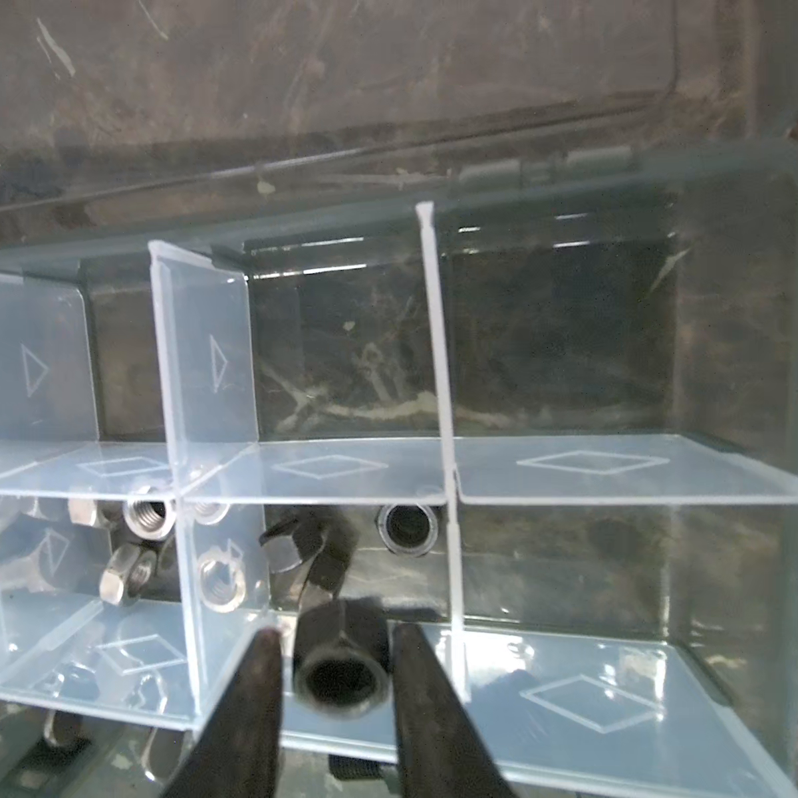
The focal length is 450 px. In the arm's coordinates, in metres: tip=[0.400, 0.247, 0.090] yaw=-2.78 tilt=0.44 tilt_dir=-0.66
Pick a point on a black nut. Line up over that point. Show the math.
Black nut: at (338, 673)
Where the gripper would land: (339, 652)
Offset right in the picture: about 0.000 m
Offset up in the picture: about -0.006 m
Picture right, in the arm's axes = (cos(yaw), sin(yaw)) = (cos(-2.78), sin(-2.78)) = (-0.935, -0.354)
Picture up, in the arm's axes = (-sin(yaw), cos(yaw)) = (0.354, -0.935)
Move = offset right * picture right + offset up * picture up = 0.000 * (-0.935, -0.354) + (-0.006) * (0.354, -0.935) = (-0.002, 0.006) m
Goal = tip + move = (0.400, 0.247) + (-0.002, 0.006) = (0.398, 0.253) m
Distance to move = sqrt((-0.002)^2 + 0.006^2) = 0.006 m
Already lined up (within 0.02 m)? 0.006 < 0.02, so yes
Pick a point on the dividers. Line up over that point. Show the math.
Dividers: at (444, 415)
Where the gripper would land: (339, 652)
Offset right in the picture: about 0.020 m
Offset up in the picture: about 0.046 m
Picture right, in the arm's axes = (cos(yaw), sin(yaw)) = (cos(-2.78), sin(-2.78)) = (-0.935, -0.354)
Picture up, in the arm's axes = (-sin(yaw), cos(yaw)) = (0.354, -0.935)
Move = offset right * picture right + offset up * picture up = 0.020 * (-0.935, -0.354) + 0.046 * (0.354, -0.935) = (-0.002, -0.050) m
Goal = tip + move = (0.400, 0.247) + (-0.002, -0.050) = (0.398, 0.197) m
Distance to move = sqrt((-0.002)^2 + (-0.050)^2) = 0.050 m
Already lined up (within 0.02 m)? 0.050 >= 0.02, so no
